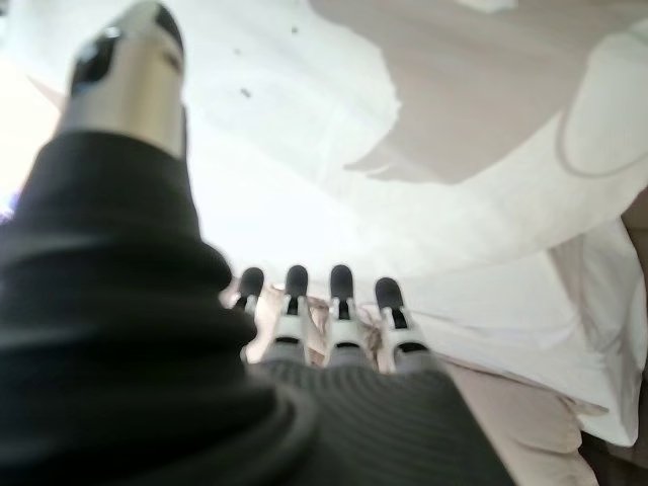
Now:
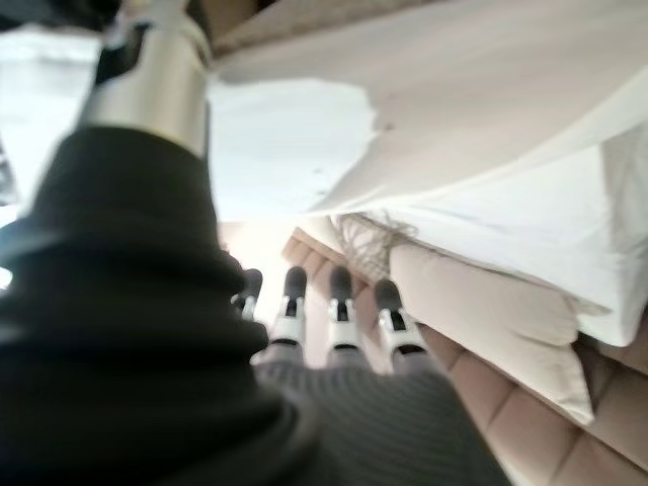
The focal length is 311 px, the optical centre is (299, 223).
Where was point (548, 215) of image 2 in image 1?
[520, 318]
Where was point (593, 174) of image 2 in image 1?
[552, 282]
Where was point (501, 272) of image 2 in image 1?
[490, 373]
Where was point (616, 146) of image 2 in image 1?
[564, 254]
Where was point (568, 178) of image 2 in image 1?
[529, 285]
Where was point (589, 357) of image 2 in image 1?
[600, 462]
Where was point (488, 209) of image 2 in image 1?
[462, 311]
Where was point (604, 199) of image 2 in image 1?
[569, 303]
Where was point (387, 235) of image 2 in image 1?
[368, 334]
